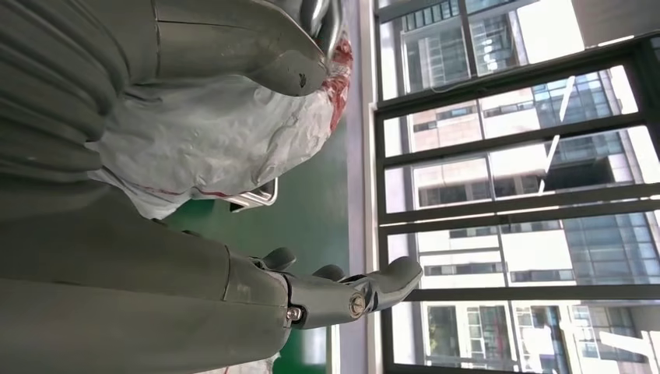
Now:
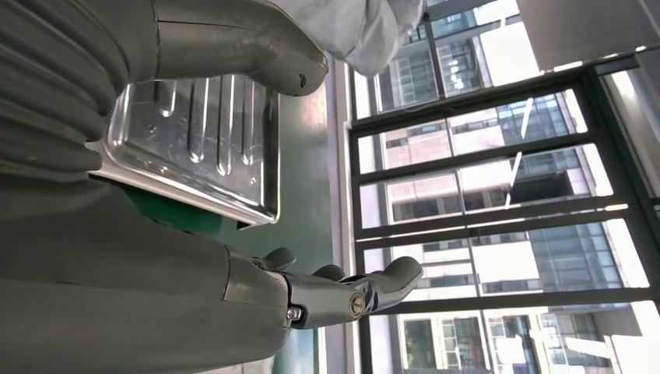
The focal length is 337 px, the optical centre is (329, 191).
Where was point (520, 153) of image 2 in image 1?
[557, 136]
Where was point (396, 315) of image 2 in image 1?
[420, 302]
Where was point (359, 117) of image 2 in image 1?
[385, 98]
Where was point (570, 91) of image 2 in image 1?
[619, 68]
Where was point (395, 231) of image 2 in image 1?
[421, 217]
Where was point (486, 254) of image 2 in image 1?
[516, 242]
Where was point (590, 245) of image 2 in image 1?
[630, 235]
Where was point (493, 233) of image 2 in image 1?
[525, 221]
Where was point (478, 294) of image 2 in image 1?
[506, 283]
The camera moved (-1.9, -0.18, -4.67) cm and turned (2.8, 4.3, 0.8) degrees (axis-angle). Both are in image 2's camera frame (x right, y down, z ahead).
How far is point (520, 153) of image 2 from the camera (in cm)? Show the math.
In image 1: (557, 136)
Lens distortion: small
Without the rotation = (557, 136) rotated by (-2.8, -4.3, -0.8) degrees = (520, 152)
Shift in y = 152 − 153 = -1 px, too small to triangulate
Depth ≈ 304.3 cm
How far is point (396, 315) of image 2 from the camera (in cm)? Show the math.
In image 1: (420, 302)
Lens distortion: small
Without the rotation = (420, 302) rotated by (-2.8, -4.3, -0.8) degrees = (396, 317)
Shift in y = 317 − 315 = 2 px, too small to triangulate
Depth ≈ 319.5 cm
